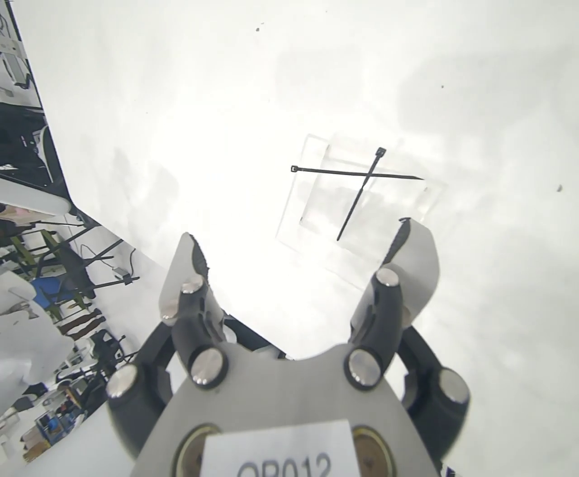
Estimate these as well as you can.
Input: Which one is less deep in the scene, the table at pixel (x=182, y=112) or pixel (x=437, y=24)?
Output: pixel (x=437, y=24)
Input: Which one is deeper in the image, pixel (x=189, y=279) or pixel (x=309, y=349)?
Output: pixel (x=309, y=349)
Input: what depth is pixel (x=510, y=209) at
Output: 0.132 m
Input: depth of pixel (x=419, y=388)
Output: 0.075 m
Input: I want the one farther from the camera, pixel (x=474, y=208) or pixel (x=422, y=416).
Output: pixel (x=474, y=208)
